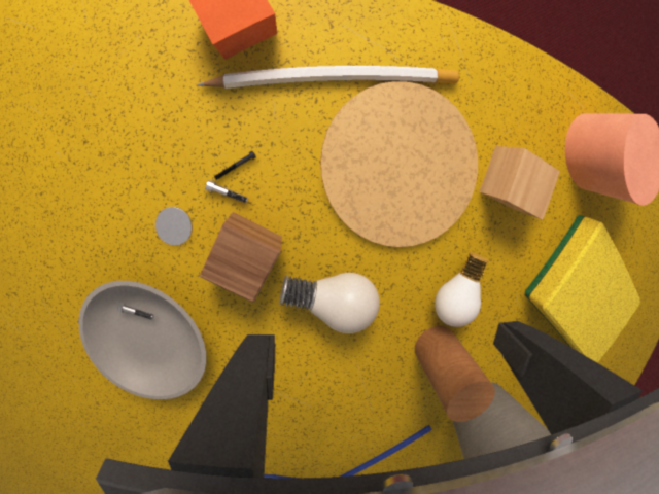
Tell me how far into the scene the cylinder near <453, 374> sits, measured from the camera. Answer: 0.174 meters
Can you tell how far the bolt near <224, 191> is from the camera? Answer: 0.175 meters
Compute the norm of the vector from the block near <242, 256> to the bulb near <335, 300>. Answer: 0.052 meters
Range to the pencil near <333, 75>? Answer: 0.162 meters
